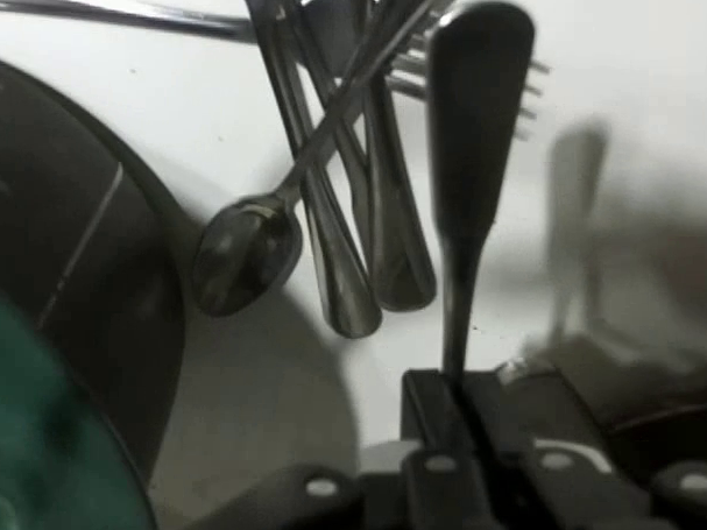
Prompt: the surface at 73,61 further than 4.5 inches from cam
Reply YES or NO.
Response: YES.

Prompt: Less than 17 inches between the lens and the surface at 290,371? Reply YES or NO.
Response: YES.

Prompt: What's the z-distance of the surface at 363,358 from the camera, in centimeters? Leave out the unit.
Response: 30.2

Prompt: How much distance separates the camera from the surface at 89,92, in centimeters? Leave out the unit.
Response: 24.9

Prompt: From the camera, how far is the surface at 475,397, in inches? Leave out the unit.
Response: 6.1

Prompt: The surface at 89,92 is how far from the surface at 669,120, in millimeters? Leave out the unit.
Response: 165

